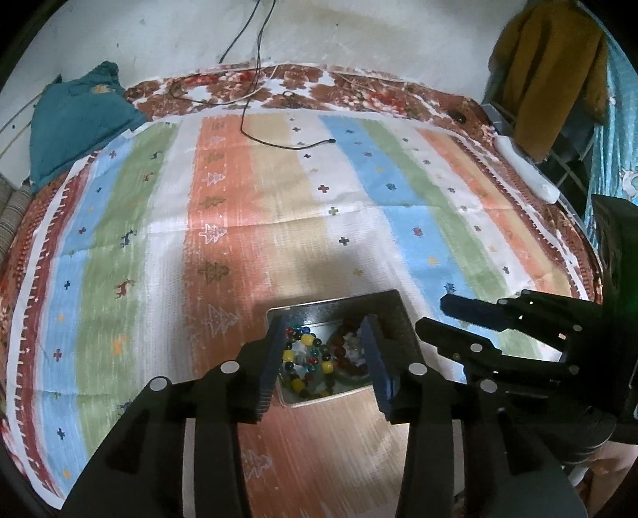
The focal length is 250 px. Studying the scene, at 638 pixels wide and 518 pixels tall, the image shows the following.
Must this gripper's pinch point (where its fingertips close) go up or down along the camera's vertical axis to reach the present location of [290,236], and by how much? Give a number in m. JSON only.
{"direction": "up", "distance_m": 0.073}

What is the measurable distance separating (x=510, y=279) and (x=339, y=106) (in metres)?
0.69

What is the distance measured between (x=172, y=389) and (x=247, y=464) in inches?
7.46

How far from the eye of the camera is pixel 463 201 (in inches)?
19.79

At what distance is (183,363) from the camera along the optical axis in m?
0.21

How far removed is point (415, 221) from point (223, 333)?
0.36m

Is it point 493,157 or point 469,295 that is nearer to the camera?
point 469,295

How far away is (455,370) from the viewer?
26.6 centimetres

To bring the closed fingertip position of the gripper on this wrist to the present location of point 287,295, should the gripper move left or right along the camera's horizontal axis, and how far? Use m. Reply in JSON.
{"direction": "left", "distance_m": 0.043}

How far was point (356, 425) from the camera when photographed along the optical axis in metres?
0.22

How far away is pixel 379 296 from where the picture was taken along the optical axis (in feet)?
0.82

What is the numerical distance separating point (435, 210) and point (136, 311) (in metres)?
0.53

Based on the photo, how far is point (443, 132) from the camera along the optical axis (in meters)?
0.75

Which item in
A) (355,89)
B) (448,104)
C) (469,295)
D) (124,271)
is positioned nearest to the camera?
(124,271)

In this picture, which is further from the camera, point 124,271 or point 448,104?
point 448,104

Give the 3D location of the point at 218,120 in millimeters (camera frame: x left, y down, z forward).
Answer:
(262, -357, 500)

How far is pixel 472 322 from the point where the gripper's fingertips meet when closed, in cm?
10.9

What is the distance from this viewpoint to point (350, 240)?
364 millimetres

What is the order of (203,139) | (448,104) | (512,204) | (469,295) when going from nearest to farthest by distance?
1. (469,295)
2. (203,139)
3. (512,204)
4. (448,104)

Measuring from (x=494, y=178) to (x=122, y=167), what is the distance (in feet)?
3.50

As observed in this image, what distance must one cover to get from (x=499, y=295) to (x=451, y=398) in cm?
41.0

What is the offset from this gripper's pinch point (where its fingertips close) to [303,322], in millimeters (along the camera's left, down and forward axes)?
(21, 30, 130)

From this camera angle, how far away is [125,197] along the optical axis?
1.071 ft

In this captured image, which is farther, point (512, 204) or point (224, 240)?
point (512, 204)

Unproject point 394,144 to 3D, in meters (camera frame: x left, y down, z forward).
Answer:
(-0.195, -0.323, 0.589)

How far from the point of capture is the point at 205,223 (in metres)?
0.33

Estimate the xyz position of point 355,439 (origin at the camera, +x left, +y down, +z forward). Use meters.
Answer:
(-0.033, 0.184, 0.206)
